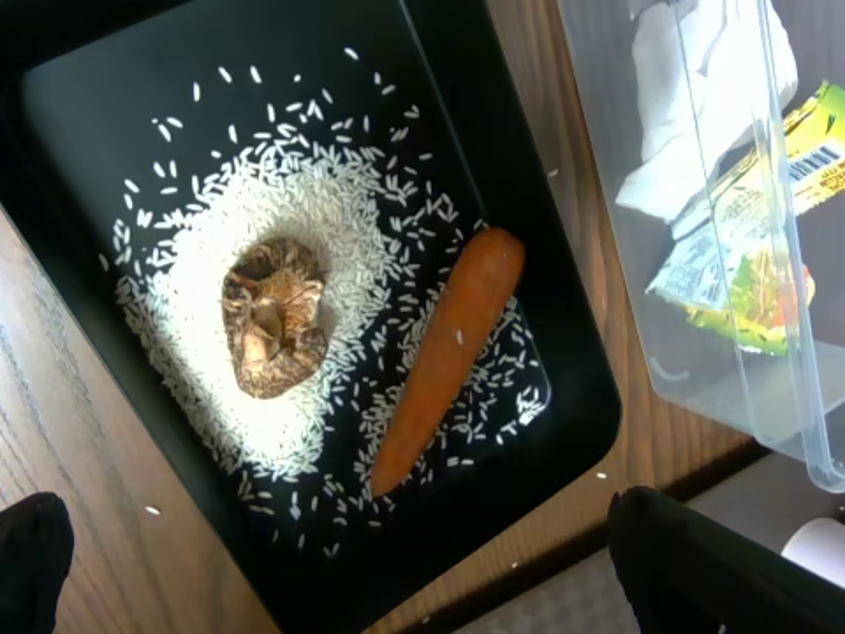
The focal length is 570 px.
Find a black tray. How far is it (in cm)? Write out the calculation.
Position in the image: (430, 41)
Edge pixels: (104, 360), (513, 91)
Size in the image = √((513 - 104)² + (360 - 91)²) = 490 px
Physical size ≈ 19.6 cm
Depth = focal length × physical size / size in the image = 570 × 19.6 / 490 = 22.8 cm
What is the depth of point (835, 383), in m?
0.29
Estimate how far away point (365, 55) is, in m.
0.24
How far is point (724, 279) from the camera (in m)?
0.25
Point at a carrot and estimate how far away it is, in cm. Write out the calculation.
Position in the image: (481, 287)
Edge pixels: (371, 484), (509, 234)
Size in the image = √((509 - 371)² + (484 - 234)²) = 286 px
Physical size ≈ 13.1 cm
Depth = focal length × physical size / size in the image = 570 × 13.1 / 286 = 26.1 cm
